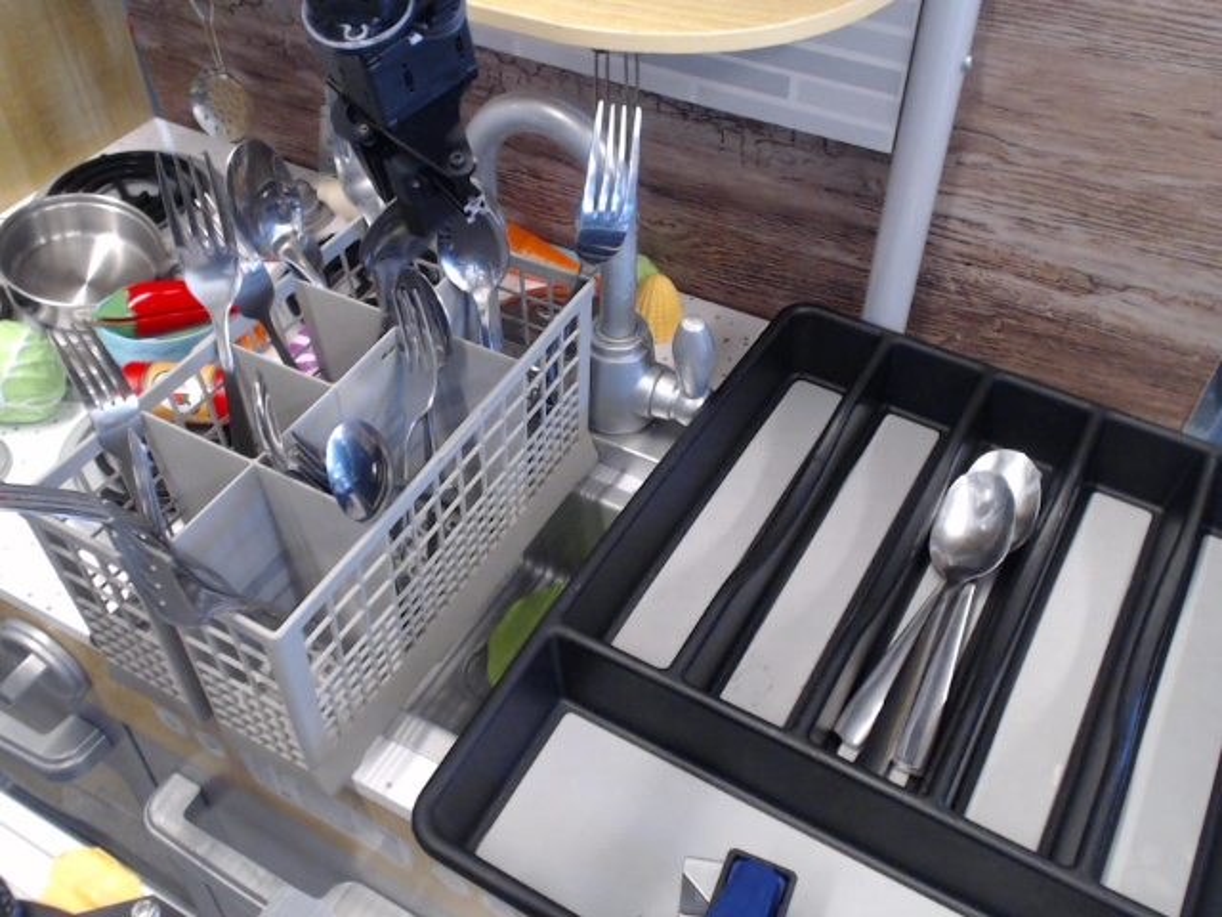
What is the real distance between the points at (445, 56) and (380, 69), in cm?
3.0
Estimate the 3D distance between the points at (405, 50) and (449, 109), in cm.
3.2
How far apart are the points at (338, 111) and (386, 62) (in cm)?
6.0
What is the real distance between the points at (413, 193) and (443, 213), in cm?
3.7
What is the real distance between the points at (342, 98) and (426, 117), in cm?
4.9
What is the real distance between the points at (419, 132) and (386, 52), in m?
0.036
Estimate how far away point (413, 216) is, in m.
0.491
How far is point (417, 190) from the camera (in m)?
0.473
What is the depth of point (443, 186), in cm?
46.4
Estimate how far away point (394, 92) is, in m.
0.443
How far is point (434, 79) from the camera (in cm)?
45.3
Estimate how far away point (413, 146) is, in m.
0.451
